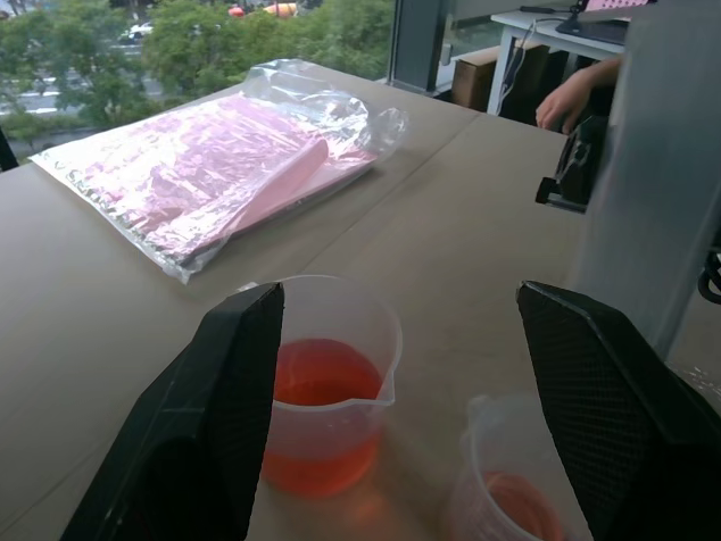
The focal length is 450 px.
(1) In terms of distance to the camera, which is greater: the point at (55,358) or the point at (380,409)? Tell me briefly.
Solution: My answer is the point at (55,358).
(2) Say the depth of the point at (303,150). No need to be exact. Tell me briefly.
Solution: Depth: 53 cm.
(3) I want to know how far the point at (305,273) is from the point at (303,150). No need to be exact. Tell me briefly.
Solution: The distance is about 20 cm.
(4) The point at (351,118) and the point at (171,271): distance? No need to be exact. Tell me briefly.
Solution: Roughly 29 cm in a straight line.
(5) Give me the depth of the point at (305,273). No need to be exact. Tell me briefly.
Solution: 40 cm, roughly.
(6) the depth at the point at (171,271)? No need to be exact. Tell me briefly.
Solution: About 38 cm from the camera.
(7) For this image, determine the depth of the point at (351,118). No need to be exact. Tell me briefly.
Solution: 55 cm.
